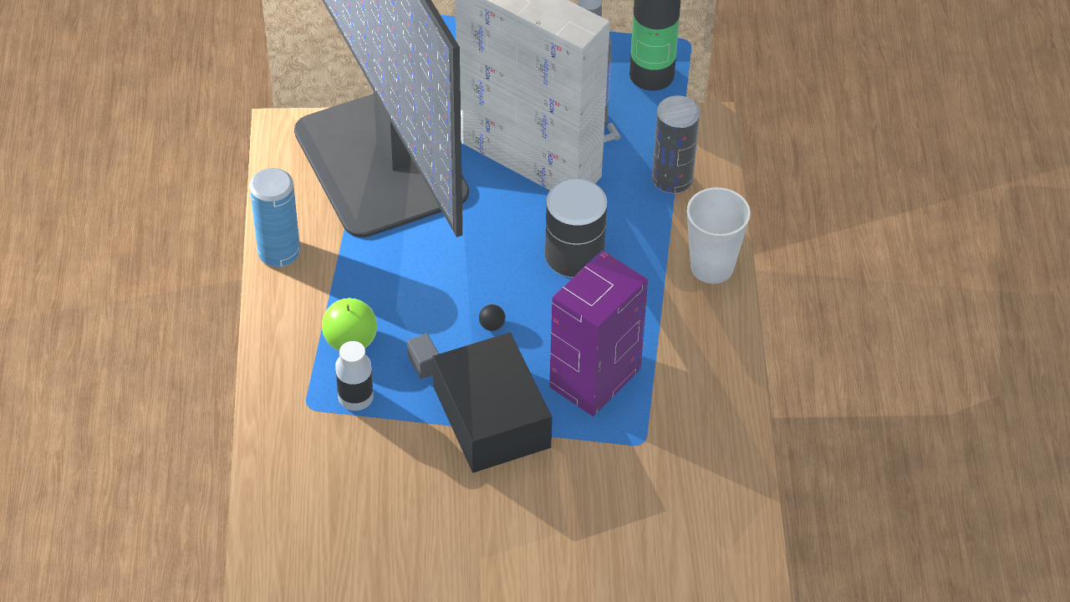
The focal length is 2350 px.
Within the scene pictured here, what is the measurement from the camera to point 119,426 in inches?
146.66

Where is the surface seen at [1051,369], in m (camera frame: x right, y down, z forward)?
(0.838, 0.111, 3.820)

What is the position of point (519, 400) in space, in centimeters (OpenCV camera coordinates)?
(-1.8, 11.6, 273.3)

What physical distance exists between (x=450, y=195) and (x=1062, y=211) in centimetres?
162.3

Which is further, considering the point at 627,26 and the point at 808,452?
the point at 808,452

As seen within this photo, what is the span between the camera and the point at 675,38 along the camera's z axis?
307.2 cm

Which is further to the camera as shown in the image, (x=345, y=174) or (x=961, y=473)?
(x=961, y=473)

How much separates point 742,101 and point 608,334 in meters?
1.556

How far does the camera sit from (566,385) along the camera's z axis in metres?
2.793

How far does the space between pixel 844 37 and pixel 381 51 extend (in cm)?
164.0

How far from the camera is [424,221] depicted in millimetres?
2983

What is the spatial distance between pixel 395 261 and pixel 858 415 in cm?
109.4

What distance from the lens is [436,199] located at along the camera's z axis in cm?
281.9

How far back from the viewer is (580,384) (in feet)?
9.085

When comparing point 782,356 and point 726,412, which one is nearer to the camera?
point 726,412

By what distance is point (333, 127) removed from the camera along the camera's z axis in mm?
3066

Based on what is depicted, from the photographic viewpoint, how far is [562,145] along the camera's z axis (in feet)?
9.629
